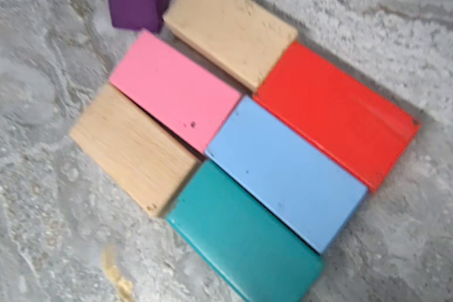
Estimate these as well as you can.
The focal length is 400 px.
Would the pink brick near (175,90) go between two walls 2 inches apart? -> yes
